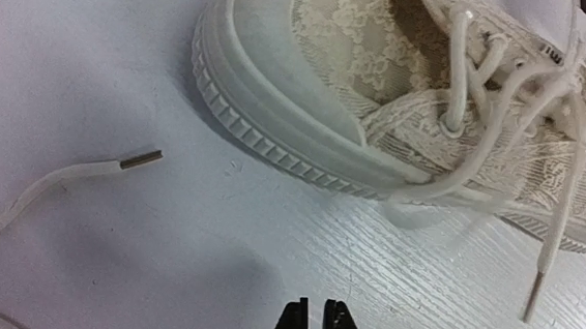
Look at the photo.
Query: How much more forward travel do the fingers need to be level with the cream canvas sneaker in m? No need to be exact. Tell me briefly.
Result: Approximately 0.04 m.
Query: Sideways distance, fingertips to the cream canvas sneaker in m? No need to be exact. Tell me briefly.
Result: Should be 0.02 m to the right.
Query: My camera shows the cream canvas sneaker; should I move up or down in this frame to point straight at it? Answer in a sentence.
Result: It has to go up to point at the cream canvas sneaker.
